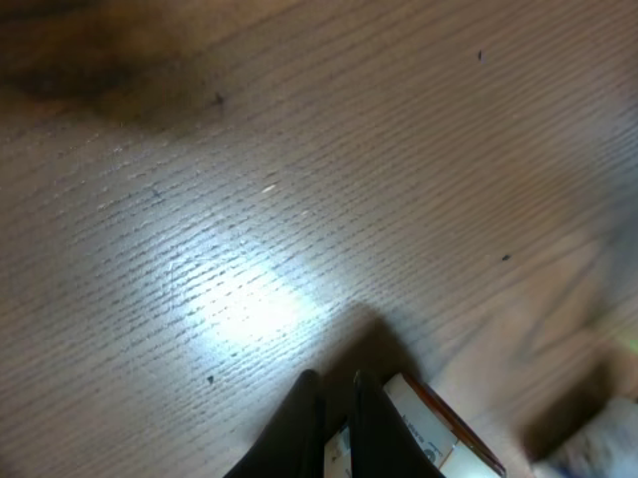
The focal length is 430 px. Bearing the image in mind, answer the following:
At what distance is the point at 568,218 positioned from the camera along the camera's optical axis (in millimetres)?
229

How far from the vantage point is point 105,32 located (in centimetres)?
12.6

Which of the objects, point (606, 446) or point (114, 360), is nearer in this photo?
point (114, 360)

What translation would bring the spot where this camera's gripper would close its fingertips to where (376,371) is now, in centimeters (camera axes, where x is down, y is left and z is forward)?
(3.3, -2.6, 12.1)

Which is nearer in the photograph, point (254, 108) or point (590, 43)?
point (254, 108)

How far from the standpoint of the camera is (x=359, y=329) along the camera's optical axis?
202mm

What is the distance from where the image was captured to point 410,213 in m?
0.188

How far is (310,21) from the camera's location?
145 millimetres

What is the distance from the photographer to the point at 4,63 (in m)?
0.120

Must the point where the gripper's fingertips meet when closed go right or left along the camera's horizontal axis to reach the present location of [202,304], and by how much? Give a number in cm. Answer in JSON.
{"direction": "left", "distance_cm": 4.7}

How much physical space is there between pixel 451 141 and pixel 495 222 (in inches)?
2.08

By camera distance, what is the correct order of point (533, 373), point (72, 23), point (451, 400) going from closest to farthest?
point (72, 23), point (451, 400), point (533, 373)

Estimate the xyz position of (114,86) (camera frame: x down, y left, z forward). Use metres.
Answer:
(-0.046, 0.061, 0.131)

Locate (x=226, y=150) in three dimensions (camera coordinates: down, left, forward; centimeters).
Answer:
(-3.0, 3.2, 15.0)

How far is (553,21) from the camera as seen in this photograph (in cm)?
18.0

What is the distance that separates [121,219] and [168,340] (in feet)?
0.168

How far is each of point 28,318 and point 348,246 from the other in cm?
11.8

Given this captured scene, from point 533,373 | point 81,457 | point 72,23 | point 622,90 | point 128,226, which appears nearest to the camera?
point 72,23

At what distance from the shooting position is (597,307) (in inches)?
10.68

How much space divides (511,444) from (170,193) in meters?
0.282

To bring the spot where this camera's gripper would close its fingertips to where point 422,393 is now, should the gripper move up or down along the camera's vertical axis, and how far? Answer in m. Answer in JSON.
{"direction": "down", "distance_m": 0.034}

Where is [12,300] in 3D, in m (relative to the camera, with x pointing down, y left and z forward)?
(0.020, 0.099, 0.142)

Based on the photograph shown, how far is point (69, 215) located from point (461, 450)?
0.166 m

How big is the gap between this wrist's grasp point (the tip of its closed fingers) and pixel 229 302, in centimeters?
8.6

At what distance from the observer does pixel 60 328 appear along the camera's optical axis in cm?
15.1

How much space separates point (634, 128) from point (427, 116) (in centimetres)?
13.5

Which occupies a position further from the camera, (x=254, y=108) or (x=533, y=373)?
(x=533, y=373)
